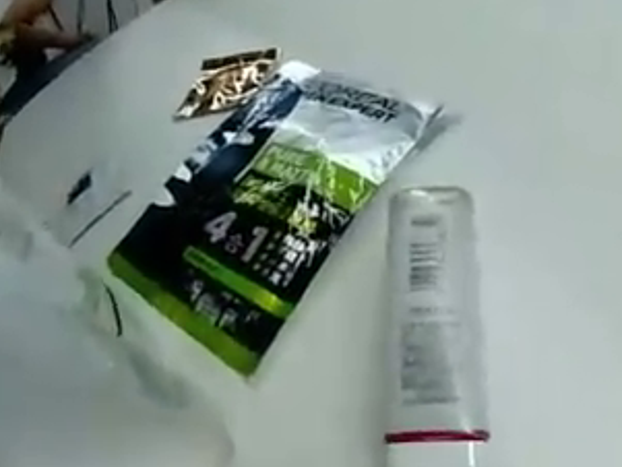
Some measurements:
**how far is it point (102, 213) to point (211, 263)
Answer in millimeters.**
about 104 millimeters

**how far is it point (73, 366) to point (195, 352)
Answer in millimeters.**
about 84 millimeters

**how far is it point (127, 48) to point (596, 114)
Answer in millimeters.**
about 440 millimeters

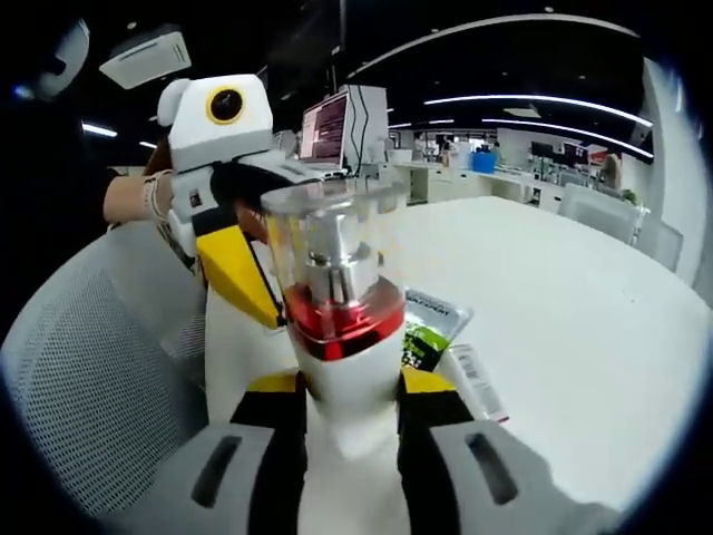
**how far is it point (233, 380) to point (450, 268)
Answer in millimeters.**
about 335 millimeters

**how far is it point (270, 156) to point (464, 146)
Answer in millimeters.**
about 3006 millimeters

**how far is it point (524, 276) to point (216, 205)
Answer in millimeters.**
about 403 millimeters

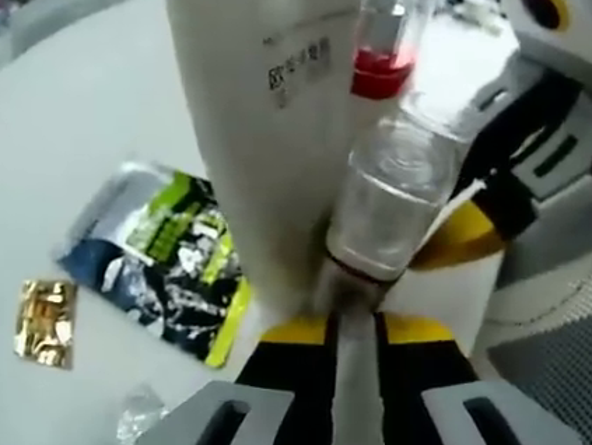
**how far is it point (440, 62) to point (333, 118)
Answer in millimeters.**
about 454 millimeters

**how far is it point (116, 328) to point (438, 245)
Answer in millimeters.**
about 188 millimeters

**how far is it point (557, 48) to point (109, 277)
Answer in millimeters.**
about 276 millimeters

